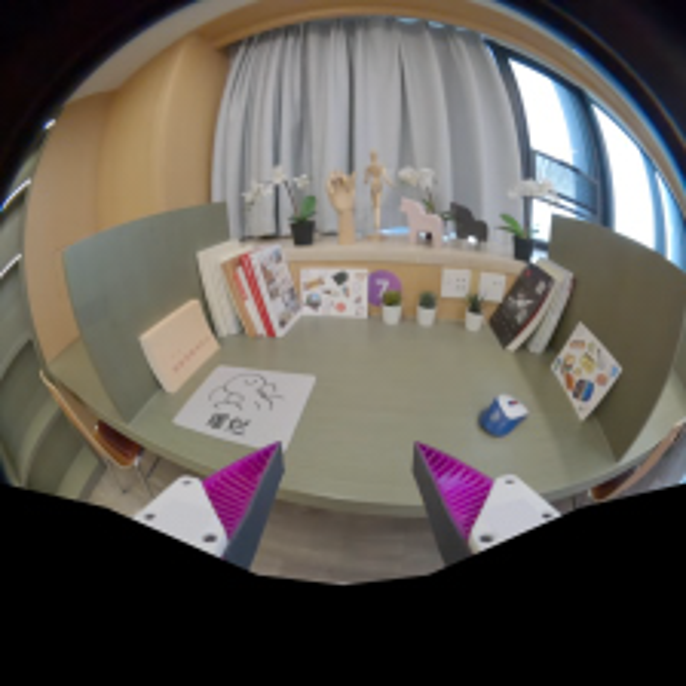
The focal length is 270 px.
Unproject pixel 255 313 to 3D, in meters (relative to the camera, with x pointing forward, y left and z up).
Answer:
(0.699, 0.238, 0.077)

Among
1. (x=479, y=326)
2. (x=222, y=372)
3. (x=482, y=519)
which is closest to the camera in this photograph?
(x=482, y=519)

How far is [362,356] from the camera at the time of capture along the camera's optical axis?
2.080 ft

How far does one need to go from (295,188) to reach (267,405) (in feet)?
2.988

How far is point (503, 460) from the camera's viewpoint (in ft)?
1.140

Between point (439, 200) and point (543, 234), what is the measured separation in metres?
0.695

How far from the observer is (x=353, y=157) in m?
0.902

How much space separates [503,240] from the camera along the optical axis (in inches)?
37.41

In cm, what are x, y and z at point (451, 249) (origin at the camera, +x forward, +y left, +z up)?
(73.4, -32.8, 28.1)

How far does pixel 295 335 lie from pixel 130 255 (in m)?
0.486

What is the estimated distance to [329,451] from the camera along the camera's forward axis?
15.77 inches

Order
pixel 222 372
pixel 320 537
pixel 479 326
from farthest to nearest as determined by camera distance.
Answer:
pixel 320 537, pixel 479 326, pixel 222 372

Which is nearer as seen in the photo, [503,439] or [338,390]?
[503,439]

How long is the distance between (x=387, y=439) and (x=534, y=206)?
1.369 meters

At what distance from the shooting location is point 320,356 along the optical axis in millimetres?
640

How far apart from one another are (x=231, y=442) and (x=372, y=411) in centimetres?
25.8

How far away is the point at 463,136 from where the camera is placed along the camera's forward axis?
0.784 meters

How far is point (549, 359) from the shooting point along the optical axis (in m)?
0.578

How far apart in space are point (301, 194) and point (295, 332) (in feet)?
2.123

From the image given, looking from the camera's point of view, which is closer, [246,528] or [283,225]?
[246,528]

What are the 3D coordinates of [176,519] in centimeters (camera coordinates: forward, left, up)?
(6.4, 6.0, -6.3)

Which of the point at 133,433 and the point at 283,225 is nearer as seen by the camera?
the point at 133,433

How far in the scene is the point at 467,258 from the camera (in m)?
0.694
